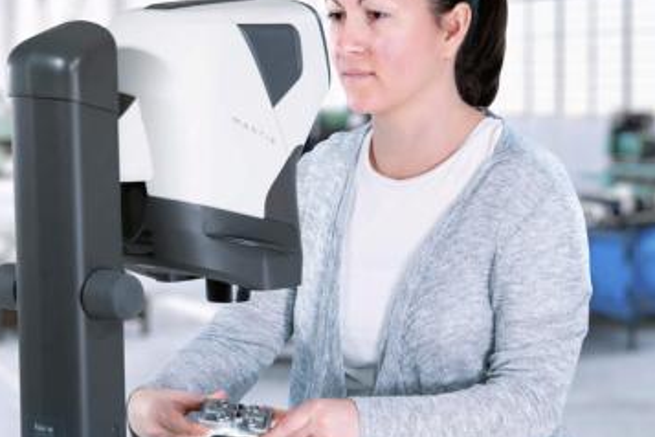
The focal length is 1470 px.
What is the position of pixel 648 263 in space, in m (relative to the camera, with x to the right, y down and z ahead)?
(1.92, 0.27, 8.87)

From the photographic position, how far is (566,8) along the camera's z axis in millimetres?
16105

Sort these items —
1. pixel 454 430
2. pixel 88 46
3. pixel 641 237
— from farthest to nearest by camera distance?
1. pixel 641 237
2. pixel 454 430
3. pixel 88 46

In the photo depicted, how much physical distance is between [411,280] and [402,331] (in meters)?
0.07

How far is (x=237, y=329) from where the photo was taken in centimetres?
213

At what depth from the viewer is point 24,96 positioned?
145 cm

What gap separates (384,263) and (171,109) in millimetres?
658

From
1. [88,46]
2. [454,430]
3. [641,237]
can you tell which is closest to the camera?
[88,46]

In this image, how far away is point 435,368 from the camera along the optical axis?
6.56 ft

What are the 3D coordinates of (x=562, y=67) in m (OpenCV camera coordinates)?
(2.59, -1.67, 16.31)

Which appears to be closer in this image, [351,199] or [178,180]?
[178,180]

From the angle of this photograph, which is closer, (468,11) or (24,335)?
(24,335)

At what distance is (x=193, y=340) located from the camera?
2.12 metres

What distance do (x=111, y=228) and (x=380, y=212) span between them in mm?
688

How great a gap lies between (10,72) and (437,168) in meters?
0.79

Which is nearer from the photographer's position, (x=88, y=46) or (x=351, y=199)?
(x=88, y=46)

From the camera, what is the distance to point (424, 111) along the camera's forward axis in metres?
2.08

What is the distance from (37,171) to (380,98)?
0.67m

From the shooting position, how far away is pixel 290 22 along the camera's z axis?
1.57 m

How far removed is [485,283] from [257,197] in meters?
0.51

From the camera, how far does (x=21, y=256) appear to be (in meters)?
1.48

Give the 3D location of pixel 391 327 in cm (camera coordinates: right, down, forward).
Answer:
(9, 15, 202)

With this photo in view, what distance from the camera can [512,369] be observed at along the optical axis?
1.90 m
